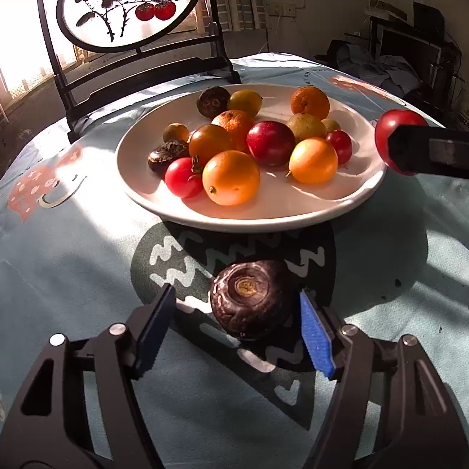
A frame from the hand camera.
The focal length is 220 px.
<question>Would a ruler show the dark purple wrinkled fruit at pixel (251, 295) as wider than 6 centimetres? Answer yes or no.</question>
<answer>no</answer>
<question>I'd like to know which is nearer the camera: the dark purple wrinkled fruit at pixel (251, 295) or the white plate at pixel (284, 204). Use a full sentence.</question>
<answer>Of the dark purple wrinkled fruit at pixel (251, 295) and the white plate at pixel (284, 204), nearest the camera position is the dark purple wrinkled fruit.</answer>
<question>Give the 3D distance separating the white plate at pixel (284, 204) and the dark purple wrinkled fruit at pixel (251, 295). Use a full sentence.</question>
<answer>The direct distance between the white plate at pixel (284, 204) and the dark purple wrinkled fruit at pixel (251, 295) works out to 3.0 inches.</answer>
